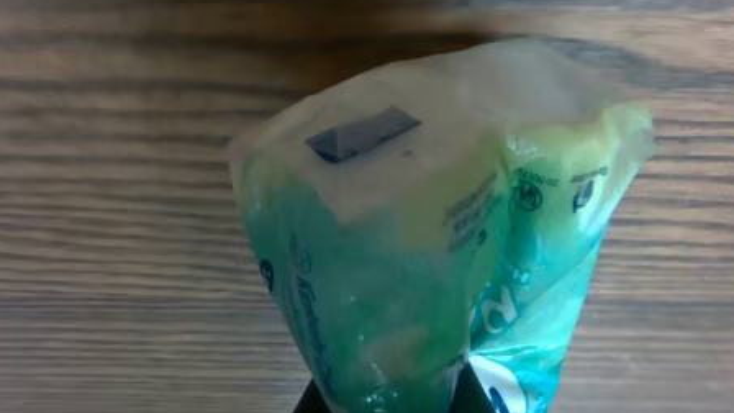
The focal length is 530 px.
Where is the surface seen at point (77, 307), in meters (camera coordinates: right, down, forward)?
(-0.077, 0.027, 0.146)

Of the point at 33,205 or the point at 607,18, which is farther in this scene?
the point at 33,205

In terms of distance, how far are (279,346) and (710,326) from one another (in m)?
0.117

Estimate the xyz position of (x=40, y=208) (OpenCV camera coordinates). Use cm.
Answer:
(-7.8, 0.1, 12.9)

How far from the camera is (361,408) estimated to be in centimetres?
6.8

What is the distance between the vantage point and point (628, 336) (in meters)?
0.142

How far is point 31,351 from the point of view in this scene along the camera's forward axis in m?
0.156

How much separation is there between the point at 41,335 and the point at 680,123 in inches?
6.75

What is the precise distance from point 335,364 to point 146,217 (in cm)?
8.0

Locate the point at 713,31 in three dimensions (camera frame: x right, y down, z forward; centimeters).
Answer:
(6.7, -3.4, 9.8)

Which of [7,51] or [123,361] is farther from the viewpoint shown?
[123,361]

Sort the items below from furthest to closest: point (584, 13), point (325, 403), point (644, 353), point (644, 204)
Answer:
point (644, 353) → point (644, 204) → point (584, 13) → point (325, 403)

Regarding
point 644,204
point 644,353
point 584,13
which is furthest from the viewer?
point 644,353

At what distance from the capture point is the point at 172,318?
0.480 ft

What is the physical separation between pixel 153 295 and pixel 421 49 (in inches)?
3.71

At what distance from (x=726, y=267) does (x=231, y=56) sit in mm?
126

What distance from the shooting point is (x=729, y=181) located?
0.377ft

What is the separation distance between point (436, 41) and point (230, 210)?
2.41 inches

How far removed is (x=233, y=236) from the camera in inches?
5.15

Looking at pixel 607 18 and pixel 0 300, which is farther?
pixel 0 300

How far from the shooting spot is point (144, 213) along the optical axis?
5.06 inches

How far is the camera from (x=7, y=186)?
0.126m

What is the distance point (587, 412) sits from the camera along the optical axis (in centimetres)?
15.9
